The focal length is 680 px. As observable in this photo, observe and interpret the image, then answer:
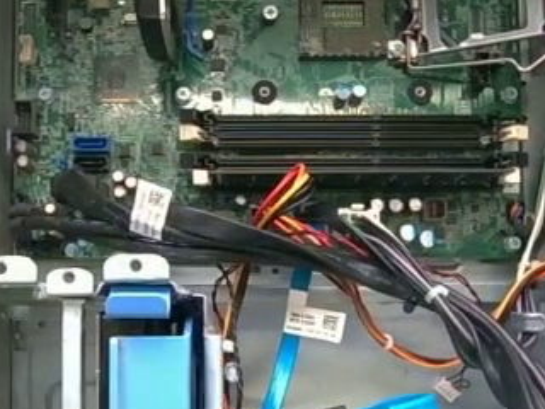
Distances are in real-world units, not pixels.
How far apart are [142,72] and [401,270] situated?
0.519 feet

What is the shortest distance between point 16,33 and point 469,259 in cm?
24.6

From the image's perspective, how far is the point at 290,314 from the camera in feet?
0.917

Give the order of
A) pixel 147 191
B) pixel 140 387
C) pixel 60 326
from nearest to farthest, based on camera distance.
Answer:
1. pixel 140 387
2. pixel 147 191
3. pixel 60 326

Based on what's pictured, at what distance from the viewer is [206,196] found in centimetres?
32.4

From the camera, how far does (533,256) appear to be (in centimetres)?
31.9

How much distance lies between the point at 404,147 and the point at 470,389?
0.124 meters

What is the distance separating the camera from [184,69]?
0.334 m

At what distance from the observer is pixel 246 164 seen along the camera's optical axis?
1.051 ft

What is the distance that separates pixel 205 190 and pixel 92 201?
75 mm

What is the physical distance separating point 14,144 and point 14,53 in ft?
0.154

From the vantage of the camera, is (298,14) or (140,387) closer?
(140,387)

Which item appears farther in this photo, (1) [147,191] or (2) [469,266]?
(2) [469,266]

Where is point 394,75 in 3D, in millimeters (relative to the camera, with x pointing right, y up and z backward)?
(58, 61, -341)

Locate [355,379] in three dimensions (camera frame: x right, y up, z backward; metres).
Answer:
(0.041, -0.087, -0.333)

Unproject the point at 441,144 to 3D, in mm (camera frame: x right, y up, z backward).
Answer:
(79, 27, -329)

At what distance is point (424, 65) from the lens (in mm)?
341

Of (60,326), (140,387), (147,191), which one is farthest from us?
(60,326)

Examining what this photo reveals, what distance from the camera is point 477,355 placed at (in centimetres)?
25.4

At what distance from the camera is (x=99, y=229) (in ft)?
0.855

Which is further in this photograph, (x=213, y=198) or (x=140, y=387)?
(x=213, y=198)

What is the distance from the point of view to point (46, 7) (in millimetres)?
332

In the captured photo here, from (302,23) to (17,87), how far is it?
0.140 meters
